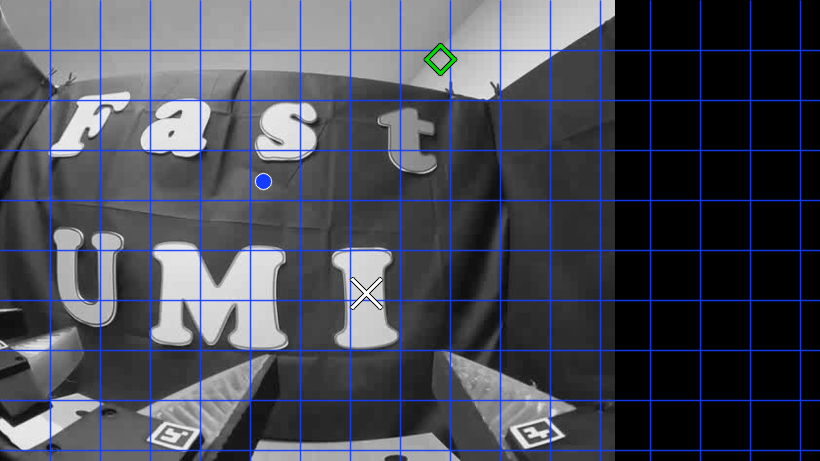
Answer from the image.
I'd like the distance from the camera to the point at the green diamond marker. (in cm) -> 184 centimetres.
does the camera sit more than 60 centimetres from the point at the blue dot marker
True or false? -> True.
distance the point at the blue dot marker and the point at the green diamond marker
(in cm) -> 190 centimetres.
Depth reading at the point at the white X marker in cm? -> 81 centimetres.
